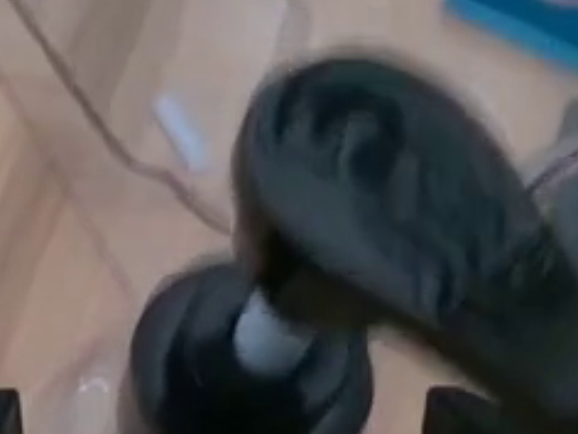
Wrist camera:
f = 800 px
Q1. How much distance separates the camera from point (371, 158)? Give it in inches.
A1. About 2.7 in.

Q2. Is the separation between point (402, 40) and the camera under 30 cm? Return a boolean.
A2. False

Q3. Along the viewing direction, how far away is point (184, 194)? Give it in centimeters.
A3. About 31.9 cm.

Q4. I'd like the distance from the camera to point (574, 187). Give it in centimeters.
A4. About 36.3 cm.

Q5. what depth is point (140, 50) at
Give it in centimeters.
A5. About 36.0 cm.

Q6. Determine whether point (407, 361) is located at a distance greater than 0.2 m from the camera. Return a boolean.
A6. True

